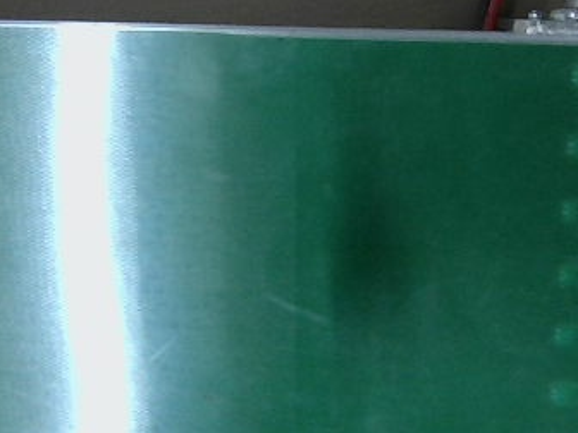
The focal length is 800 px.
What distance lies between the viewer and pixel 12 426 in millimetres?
216

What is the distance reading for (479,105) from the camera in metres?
0.176

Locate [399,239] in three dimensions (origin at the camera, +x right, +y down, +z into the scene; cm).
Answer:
(2.6, 0.5, 18.7)

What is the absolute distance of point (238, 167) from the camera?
18.9cm

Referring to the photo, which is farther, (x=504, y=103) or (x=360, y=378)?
(x=360, y=378)

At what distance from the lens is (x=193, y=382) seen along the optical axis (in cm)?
20.5

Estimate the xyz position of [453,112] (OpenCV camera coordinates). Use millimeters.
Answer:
(37, -24, 177)

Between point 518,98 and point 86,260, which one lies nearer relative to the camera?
point 518,98

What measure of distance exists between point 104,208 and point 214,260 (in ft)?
0.097

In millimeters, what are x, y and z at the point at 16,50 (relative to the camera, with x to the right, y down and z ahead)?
(-64, -39, 191)

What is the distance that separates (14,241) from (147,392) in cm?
5.0

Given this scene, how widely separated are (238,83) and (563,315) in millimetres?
94

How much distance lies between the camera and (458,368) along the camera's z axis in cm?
19.2

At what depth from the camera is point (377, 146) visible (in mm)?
182

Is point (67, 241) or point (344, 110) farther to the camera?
point (67, 241)

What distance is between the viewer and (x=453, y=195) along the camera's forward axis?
0.598 feet

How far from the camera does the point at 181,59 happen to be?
18.5 cm

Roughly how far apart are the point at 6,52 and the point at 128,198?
45 millimetres

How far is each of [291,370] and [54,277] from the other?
0.208ft

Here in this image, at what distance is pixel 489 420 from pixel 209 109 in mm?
101

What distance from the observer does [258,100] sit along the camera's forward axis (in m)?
0.184
